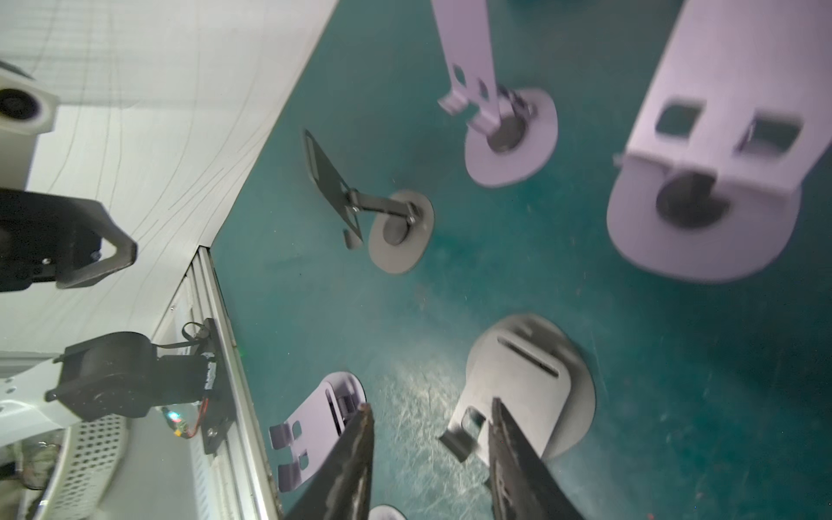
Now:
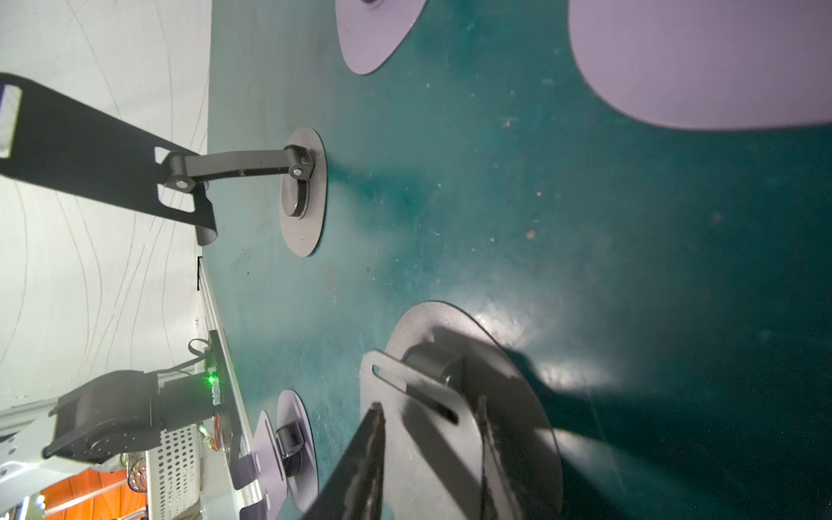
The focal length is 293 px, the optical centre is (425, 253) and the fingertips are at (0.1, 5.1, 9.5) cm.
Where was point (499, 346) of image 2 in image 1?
[574, 345]
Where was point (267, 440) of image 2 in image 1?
[324, 406]
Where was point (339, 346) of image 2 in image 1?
[421, 337]
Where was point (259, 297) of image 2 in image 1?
[314, 295]
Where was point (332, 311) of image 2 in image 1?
[417, 313]
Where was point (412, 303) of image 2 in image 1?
[504, 314]
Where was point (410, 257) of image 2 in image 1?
[500, 290]
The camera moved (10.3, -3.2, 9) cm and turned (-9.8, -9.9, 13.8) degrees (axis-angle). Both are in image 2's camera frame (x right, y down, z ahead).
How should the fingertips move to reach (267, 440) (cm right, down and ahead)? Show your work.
Match in image 1: (324, 406)
Lens distortion: small
With the camera's turn undone = (324, 406) rotated by (9.8, 9.9, -13.8) degrees = (412, 355)
Shift in x = 412 - 267 = 145 px
Pixels from centre = 412 - 425 = -13 px
Depth = (focal length · move right - pixels from centre · move ahead) / shift = (293 · 10.3 - (-13) · 9) / 145 = (3017.9 - (-117)) / 145 = 3134.9 / 145 = 21.6 cm
Right of the camera ≈ -11.7 cm
Down from the camera ≈ 12.9 cm
Offset = (right, down, depth) - fingertips = (-11.7, 12.9, 21.6) - (0.1, 5.1, 9.5) = (-11.8, 7.8, 12.1) cm
Between the fingers? no
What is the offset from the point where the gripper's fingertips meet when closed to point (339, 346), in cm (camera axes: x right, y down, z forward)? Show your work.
Match in image 1: (421, 337)
Lens distortion: small
With the camera's turn undone = (421, 337) rotated by (9.8, 9.9, -13.8) degrees = (485, 279)
Shift in x = 485 - 339 = 146 px
Pixels from centre = 485 - 425 = 60 px
Depth = (focal length · move right - pixels from centre · move ahead) / shift = (293 · 10.3 - 60 · 9) / 146 = (3017.9 - 540) / 146 = 2477.9 / 146 = 17.0 cm
Right of the camera ≈ -5.0 cm
Down from the camera ≈ 5.0 cm
Offset = (right, down, depth) - fingertips = (-5.0, 5.0, 17.0) - (0.1, 5.1, 9.5) = (-5.1, -0.1, 7.5) cm
Between the fingers? no
